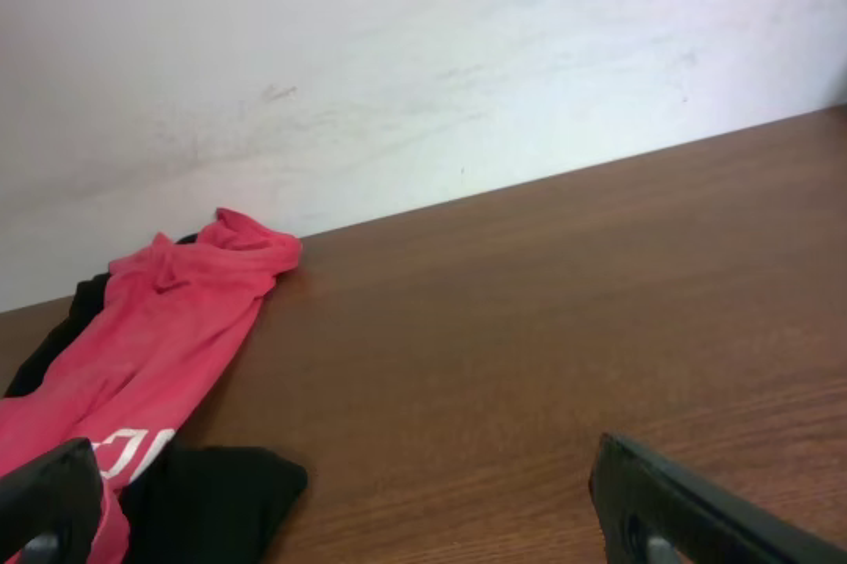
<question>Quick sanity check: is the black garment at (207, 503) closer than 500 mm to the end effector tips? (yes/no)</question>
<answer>Yes</answer>
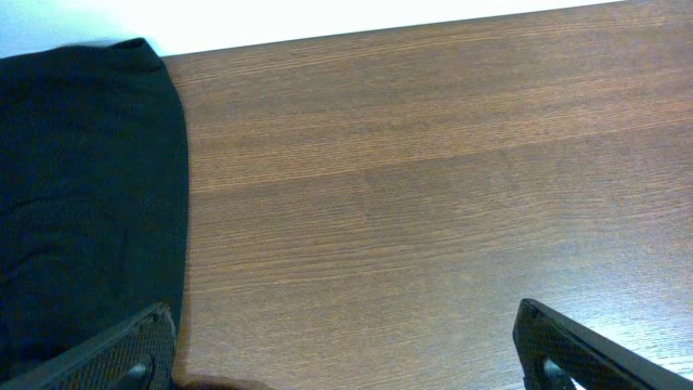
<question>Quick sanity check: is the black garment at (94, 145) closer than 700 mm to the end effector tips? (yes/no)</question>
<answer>Yes</answer>
